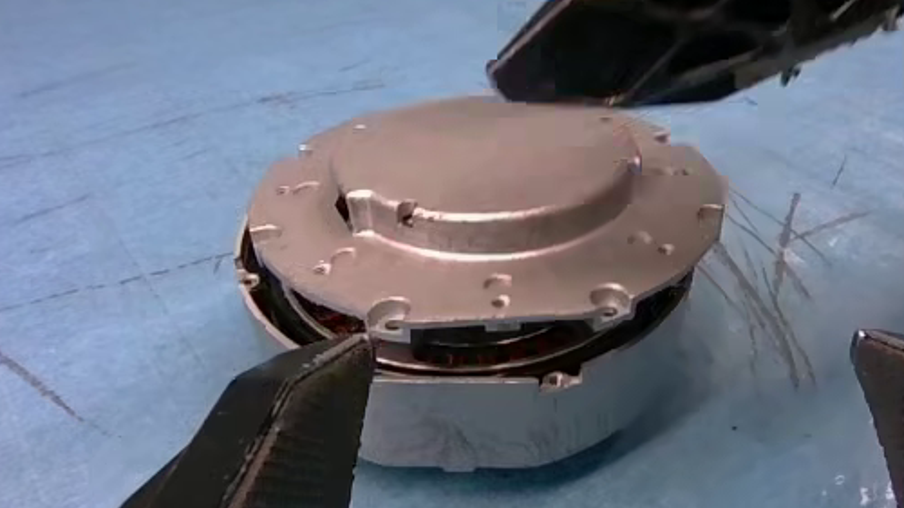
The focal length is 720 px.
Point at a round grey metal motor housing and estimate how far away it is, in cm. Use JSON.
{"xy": [512, 246], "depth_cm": 12.4}
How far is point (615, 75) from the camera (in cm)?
8.5
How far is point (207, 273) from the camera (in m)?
0.18
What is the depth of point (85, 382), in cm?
15.2
